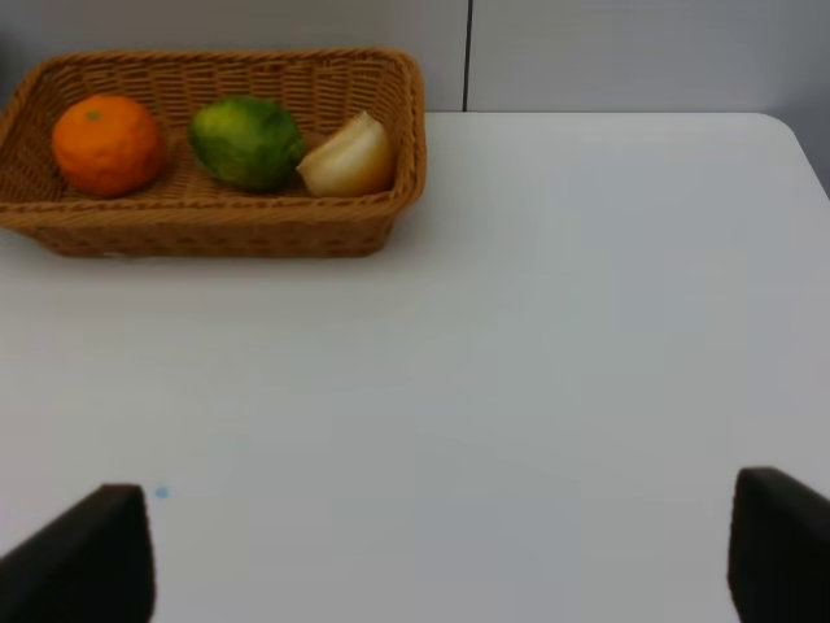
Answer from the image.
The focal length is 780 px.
- How far should the orange-tan basket located at (188, 214) move left/right, up/down and forward/back, in the camera's frame, to reach where the green fruit located at (247, 139) is?
Options: left 2.4 cm, down 5.8 cm, forward 5.4 cm | right 2.4 cm, up 5.8 cm, forward 5.4 cm | left 2.4 cm, up 5.8 cm, forward 5.4 cm | right 2.4 cm, down 5.8 cm, forward 5.4 cm
- right 2.4 cm, up 5.8 cm, forward 5.4 cm
- Is the width of the green fruit located at (247, 139) larger than 4.4 cm?
Options: No | Yes
- Yes
